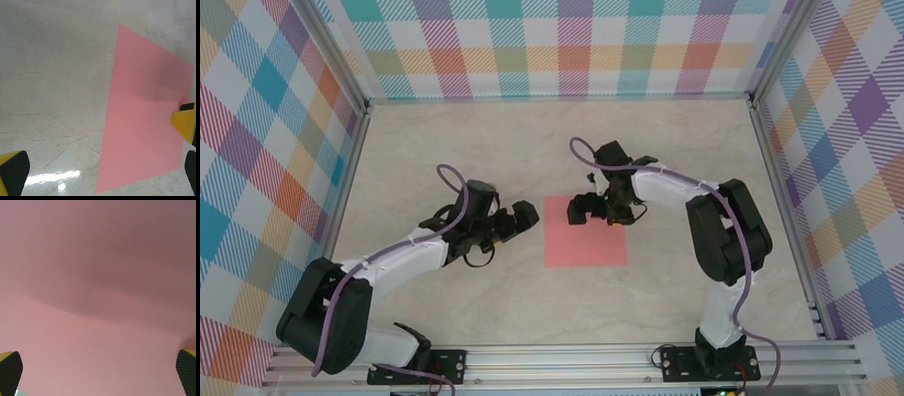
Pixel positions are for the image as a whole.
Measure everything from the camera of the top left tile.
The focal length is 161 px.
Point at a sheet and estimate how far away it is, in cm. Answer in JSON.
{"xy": [148, 110], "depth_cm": 22.9}
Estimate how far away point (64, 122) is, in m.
0.152
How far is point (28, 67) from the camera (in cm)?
12.9
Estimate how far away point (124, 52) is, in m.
0.192
